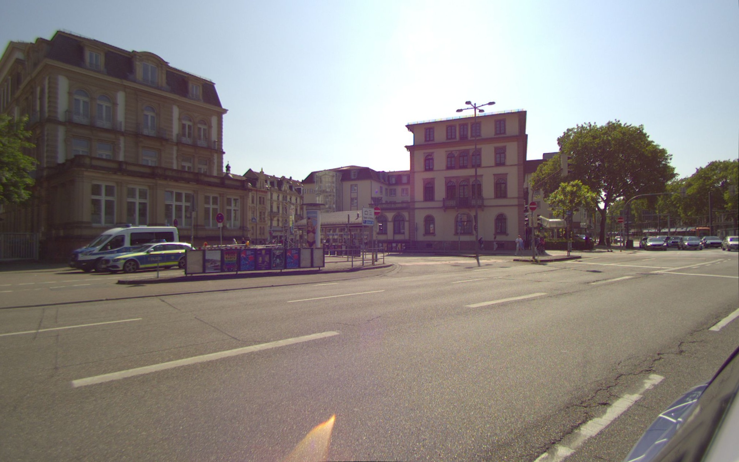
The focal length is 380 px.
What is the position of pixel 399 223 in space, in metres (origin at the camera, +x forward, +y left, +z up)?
(51.32, -4.68, 0.38)

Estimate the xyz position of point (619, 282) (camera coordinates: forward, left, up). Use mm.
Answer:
(11386, -7614, -1607)

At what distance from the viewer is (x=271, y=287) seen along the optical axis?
12352 mm

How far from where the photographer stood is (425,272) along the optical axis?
702 inches

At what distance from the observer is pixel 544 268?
18.3 m

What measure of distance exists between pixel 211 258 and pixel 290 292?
6.05 metres

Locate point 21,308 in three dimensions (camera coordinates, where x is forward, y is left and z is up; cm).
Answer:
(839, 753, -174)

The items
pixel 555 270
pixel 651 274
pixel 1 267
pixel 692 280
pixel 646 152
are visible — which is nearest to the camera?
pixel 692 280

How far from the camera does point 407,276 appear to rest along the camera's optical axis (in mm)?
15432

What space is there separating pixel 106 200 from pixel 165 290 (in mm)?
21475

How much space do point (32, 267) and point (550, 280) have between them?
2842 centimetres

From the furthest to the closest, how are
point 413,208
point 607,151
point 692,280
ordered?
point 607,151, point 413,208, point 692,280

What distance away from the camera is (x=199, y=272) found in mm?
14866

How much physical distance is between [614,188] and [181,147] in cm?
6274

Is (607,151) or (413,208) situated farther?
(607,151)

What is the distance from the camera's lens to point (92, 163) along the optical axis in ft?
88.7

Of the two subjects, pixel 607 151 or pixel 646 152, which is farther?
pixel 607 151

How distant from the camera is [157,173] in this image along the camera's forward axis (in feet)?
99.7

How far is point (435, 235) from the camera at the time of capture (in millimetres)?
48337

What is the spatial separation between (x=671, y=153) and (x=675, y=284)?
57183 mm

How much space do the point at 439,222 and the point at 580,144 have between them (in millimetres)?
29636

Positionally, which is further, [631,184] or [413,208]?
[631,184]

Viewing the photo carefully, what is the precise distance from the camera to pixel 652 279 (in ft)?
40.2
